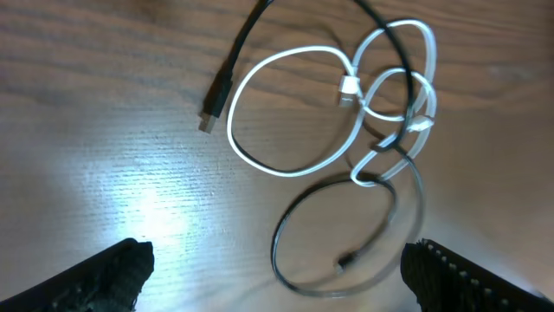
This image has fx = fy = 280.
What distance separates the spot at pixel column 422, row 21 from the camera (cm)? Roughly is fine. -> About 24 centimeters from the camera.
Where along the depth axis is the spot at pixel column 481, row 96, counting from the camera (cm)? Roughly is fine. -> Estimated at 31 centimeters.
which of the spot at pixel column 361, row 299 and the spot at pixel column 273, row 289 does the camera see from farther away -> The spot at pixel column 361, row 299 is further away.
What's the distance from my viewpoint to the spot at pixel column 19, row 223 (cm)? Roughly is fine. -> The depth is 19 centimeters.
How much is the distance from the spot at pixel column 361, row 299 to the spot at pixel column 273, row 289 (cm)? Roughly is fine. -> About 15 centimeters apart.
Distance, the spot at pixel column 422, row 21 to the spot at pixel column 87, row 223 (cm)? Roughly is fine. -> roughly 31 centimeters
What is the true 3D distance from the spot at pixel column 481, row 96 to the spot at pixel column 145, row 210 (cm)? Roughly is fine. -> 36 centimeters
